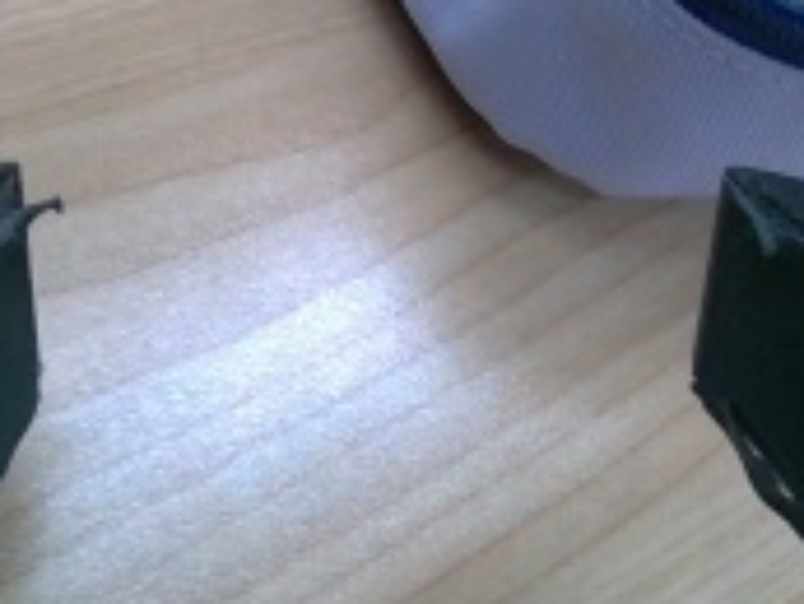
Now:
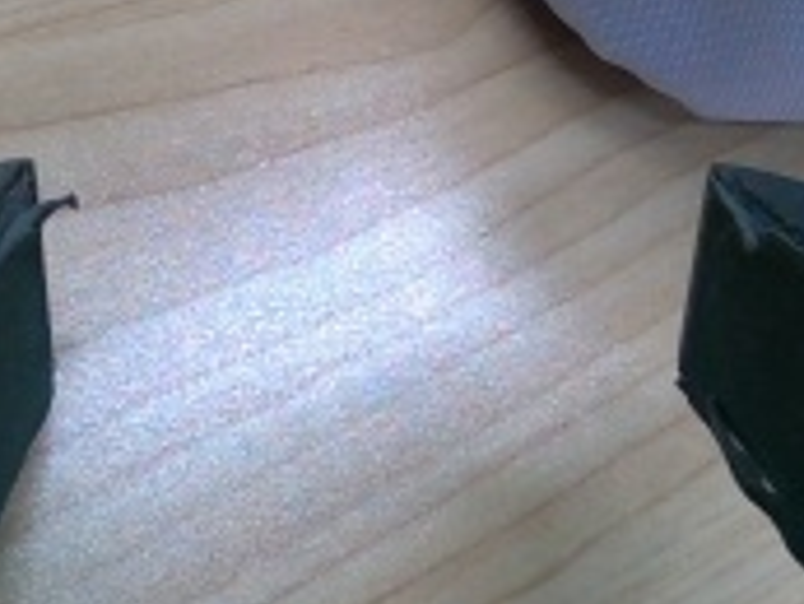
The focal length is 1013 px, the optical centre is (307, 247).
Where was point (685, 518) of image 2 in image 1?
[586, 581]
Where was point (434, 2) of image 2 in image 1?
[355, 91]
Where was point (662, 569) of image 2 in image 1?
out of view
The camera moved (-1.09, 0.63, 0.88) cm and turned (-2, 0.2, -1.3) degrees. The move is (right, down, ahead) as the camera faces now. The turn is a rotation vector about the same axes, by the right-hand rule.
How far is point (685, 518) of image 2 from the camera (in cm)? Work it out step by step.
In image 1: (586, 581)
Lens distortion: small
Without the rotation = (586, 581) rotated by (2, -0.2, 1.3) degrees = (572, 548)
Parallax in x = 572 − 685 = -113 px
Pixels from centre = 572 − 307 = 265 px
Depth = (focal length × move right − pixels from centre × move ahead) ÷ parallax = (1013 × (-1.09) − 265 × 0.88) ÷ (-113) = (-1104.17 − 233.2) ÷ (-113) = -1337.37 ÷ (-113) = 11.8 cm
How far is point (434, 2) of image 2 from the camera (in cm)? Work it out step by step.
In image 1: (355, 91)
Lens distortion: small
Without the rotation = (355, 91) rotated by (2, -0.2, 1.3) degrees = (356, 56)
Parallax in x = 356 − 434 = -78 px
Pixels from centre = 356 − 307 = 49 px
Depth = (focal length × move right − pixels from centre × move ahead) ÷ parallax = (1013 × (-1.09) − 49 × 0.88) ÷ (-78) = (-1104.17 − 43.12) ÷ (-78) = -1147.29 ÷ (-78) = 14.7 cm
